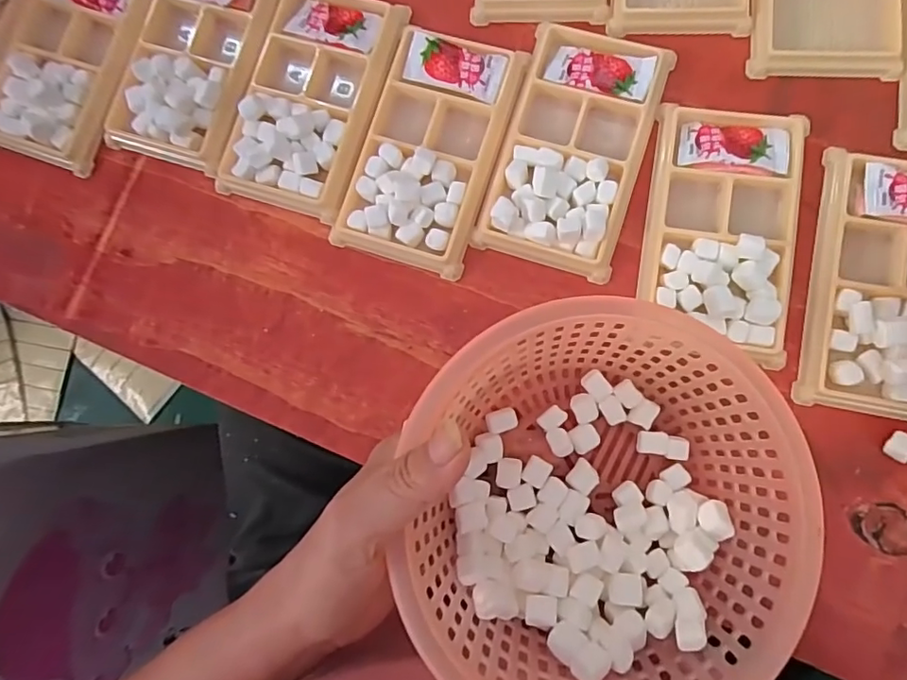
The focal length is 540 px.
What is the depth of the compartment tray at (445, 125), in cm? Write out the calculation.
Edge pixels: (462, 38), (392, 260)
Physical size: about 13.2 cm
Apparent size = sqrt((462 - 392)^2 + (260 - 38)^2) = 233 px
Distance = focal length * physical size / apparent size = 540 * 13.2 / 233 = 30.6 cm
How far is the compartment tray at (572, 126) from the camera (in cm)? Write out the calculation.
Edge pixels: (611, 37), (540, 264)
Physical size: about 13.0 cm
Apparent size = sqrt((611 - 540)^2 + (264 - 37)^2) = 238 px
Distance = focal length * physical size / apparent size = 540 * 13.0 / 238 = 29.5 cm
